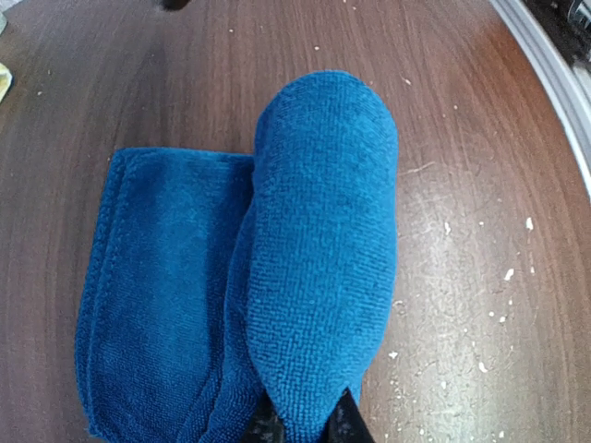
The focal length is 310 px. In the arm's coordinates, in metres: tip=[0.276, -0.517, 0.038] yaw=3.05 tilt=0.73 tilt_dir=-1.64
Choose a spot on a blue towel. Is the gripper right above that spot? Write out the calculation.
Blue towel: pixel (189, 357)
Going straight down, the gripper lands at: (308, 378)
Error right in the picture ≈ -0.047 m
Error up in the picture ≈ 0.007 m
Picture right, in the arm's axes = (cos(yaw), sin(yaw)) = (cos(3.05), sin(3.05)) = (-0.996, 0.091)
Picture up, in the arm's axes = (-sin(yaw), cos(yaw)) = (-0.091, -0.996)
Move = error right × picture right + error up × picture up = -0.047 × (-0.996, 0.091) + 0.007 × (-0.091, -0.996) = (0.046, -0.011) m
Goal = tip + move = (0.276, -0.517) + (0.046, -0.011) = (0.322, -0.528) m
Length of the move = √(0.046² + (-0.011)²) = 0.047 m
Lined up (within 0.02 m)? 0.047 ≥ 0.02, so no
